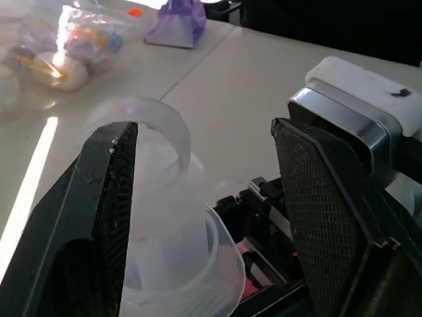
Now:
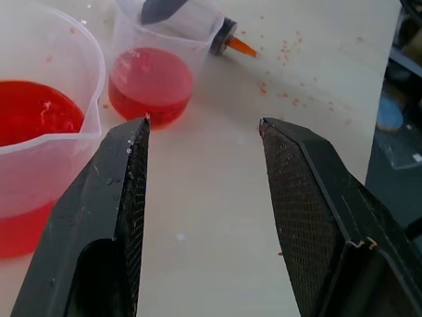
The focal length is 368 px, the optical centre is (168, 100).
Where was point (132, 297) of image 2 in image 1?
on the gripper
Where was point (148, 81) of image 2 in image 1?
hidden
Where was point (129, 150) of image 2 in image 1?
on the gripper
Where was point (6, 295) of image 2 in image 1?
out of view
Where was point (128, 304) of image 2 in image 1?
on the gripper
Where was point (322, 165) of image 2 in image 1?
on the gripper
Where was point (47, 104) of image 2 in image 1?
out of view
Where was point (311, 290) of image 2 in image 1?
on the gripper
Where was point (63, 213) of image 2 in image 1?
on the gripper
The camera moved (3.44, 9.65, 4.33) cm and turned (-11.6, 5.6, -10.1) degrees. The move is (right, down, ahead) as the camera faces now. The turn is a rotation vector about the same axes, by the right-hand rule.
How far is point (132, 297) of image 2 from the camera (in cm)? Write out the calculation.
Same point in image 1: it moves with the camera, so can't triangulate
Estimated depth ≈ 6.9 cm
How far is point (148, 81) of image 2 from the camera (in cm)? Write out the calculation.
Same point in image 1: hidden, so can't triangulate
Estimated depth ≈ 25.5 cm
